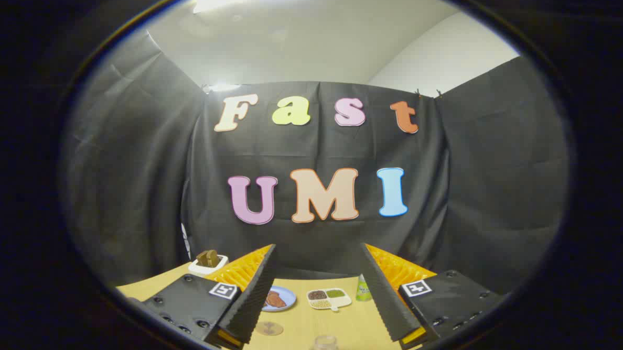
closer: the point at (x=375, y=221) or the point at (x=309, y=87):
point at (x=375, y=221)
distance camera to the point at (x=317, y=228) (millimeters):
861
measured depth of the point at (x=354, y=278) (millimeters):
694
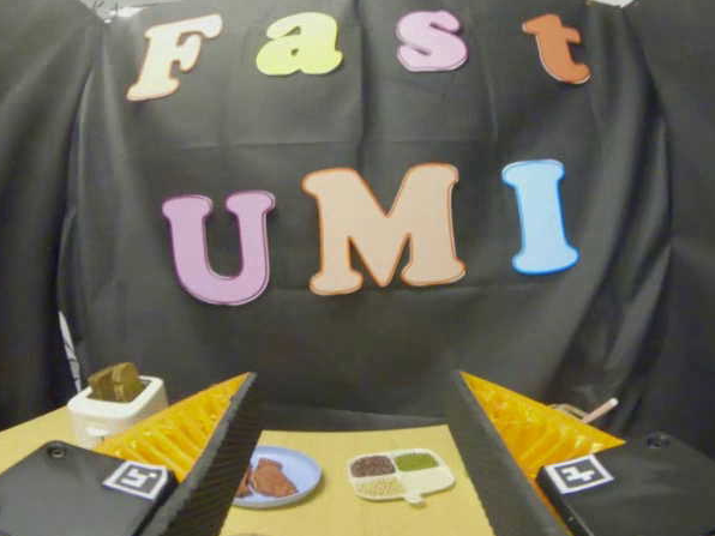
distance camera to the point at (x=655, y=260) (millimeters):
821
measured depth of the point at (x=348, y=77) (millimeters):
873
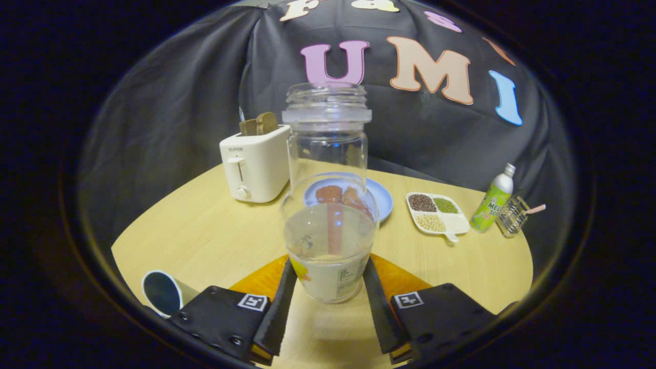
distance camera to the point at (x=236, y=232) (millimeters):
293
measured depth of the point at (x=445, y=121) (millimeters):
468
